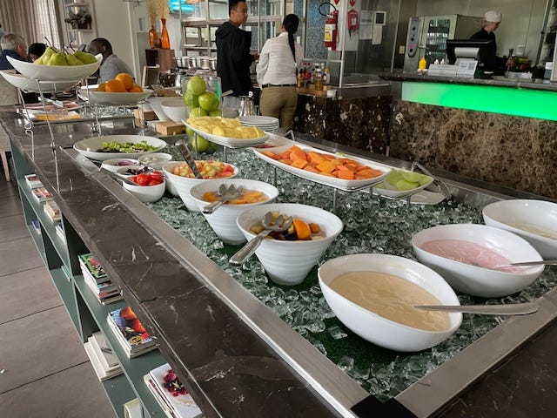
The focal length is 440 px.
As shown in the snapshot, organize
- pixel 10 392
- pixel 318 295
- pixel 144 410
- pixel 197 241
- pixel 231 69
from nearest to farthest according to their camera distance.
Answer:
1. pixel 318 295
2. pixel 197 241
3. pixel 144 410
4. pixel 10 392
5. pixel 231 69

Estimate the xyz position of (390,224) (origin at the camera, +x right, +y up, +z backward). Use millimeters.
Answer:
(275, -37, -1069)

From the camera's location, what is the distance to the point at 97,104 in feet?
6.77

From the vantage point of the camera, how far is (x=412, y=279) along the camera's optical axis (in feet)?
2.42

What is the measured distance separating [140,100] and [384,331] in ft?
5.71

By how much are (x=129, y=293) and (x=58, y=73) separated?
1.22 m

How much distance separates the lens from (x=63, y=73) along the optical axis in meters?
1.67

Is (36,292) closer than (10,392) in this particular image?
No

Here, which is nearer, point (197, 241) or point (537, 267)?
point (537, 267)

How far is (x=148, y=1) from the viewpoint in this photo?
273 inches

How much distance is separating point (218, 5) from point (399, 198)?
6241 mm

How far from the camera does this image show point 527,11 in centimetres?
554

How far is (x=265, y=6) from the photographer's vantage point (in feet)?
19.0

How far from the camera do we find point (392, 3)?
5.64 metres

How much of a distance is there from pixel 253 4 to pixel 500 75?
10.8ft

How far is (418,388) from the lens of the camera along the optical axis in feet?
1.82

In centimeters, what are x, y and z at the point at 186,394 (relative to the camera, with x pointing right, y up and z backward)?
(-22, -45, -105)

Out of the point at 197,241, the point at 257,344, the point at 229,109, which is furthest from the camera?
the point at 229,109

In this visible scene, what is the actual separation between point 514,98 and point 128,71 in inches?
134

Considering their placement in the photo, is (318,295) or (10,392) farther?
(10,392)

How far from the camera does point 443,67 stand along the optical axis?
166 inches

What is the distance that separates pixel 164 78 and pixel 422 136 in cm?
419

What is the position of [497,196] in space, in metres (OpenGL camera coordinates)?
(0.60, 0.03, -1.20)
